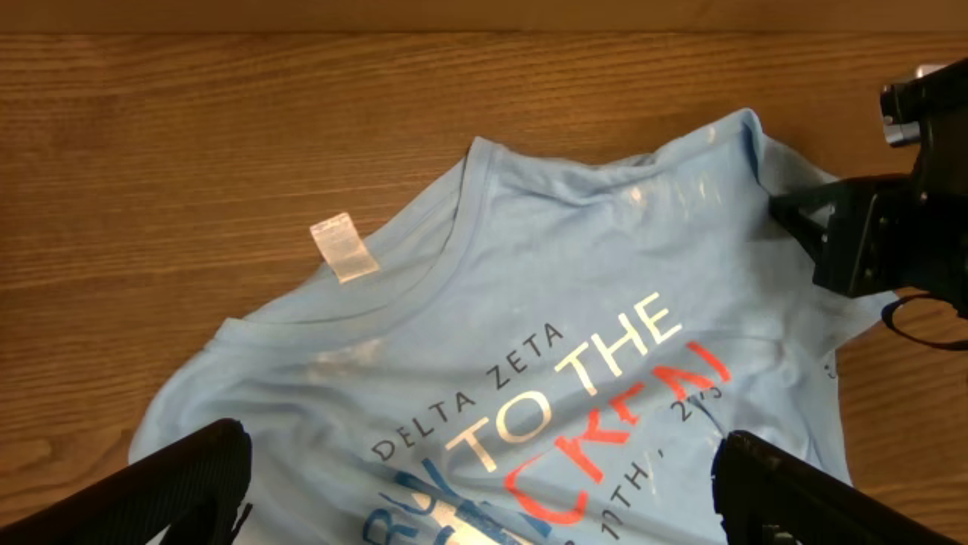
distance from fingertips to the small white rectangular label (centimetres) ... 25.5
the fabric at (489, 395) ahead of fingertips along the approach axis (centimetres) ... 18.1
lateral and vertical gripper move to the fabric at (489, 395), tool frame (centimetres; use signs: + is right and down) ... 0.3, 13.9
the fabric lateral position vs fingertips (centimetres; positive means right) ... 0.3
